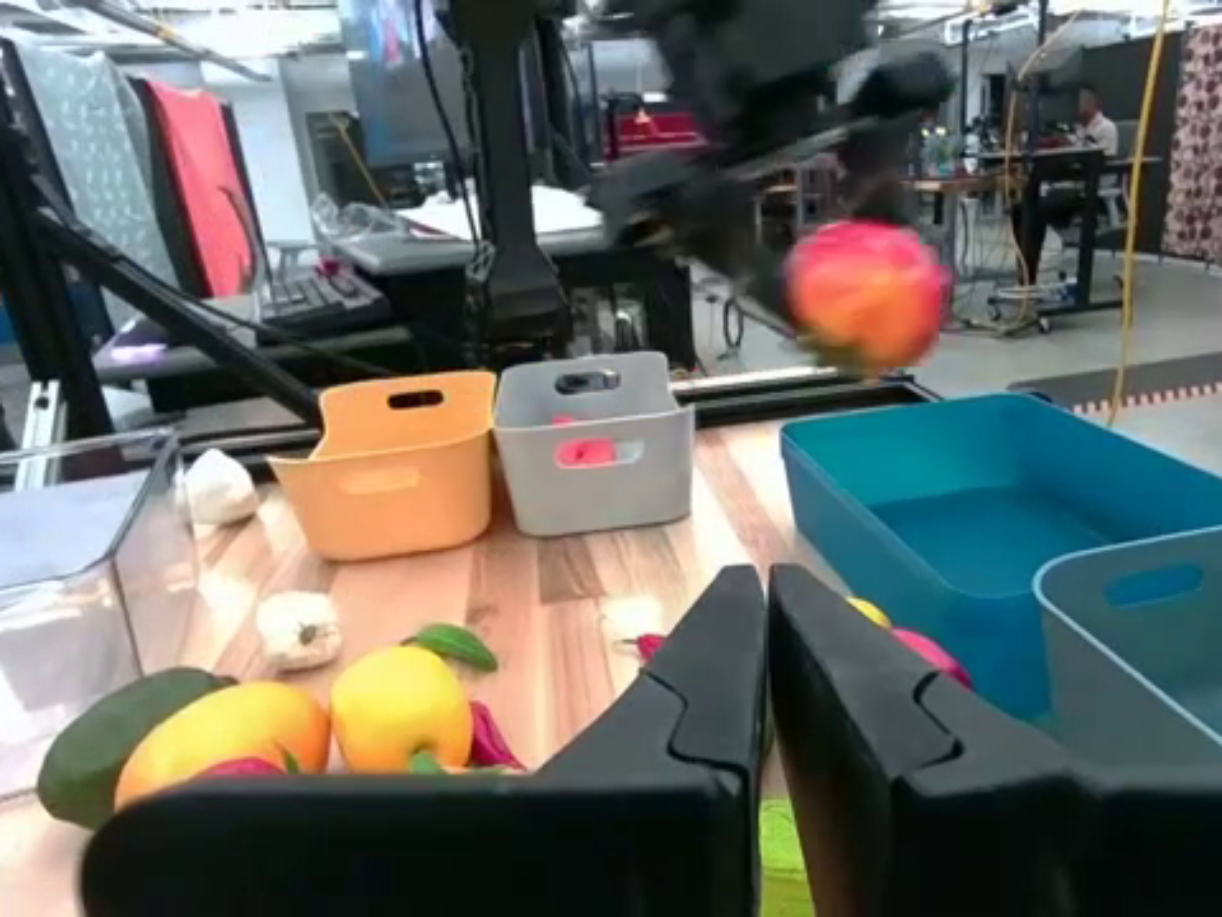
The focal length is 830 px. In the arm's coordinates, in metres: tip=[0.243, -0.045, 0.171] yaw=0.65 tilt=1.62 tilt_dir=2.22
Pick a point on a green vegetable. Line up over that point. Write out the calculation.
Green vegetable: at (90, 752)
Spot straight below the gripper: below the image
Error right in the image: about -0.243 m
Error up in the image: about 0.161 m
Image right, in the arm's axes = (cos(yaw), sin(yaw)) = (cos(0.65), sin(0.65)) = (0.796, 0.605)
Image up, in the arm's axes = (-sin(yaw), cos(yaw)) = (-0.605, 0.796)
Move = error right * image right + error up * image up = -0.243 * (0.796, 0.605) + 0.161 * (-0.605, 0.796) = (-0.291, -0.019) m
New position = tip + move = (0.243, -0.045) + (-0.291, -0.019) = (-0.048, -0.064) m
Distance to move = sqrt((-0.291)^2 + (-0.019)^2) = 0.292 m
Lined up before the move (within 0.02 m)? 0.292 >= 0.02, so no
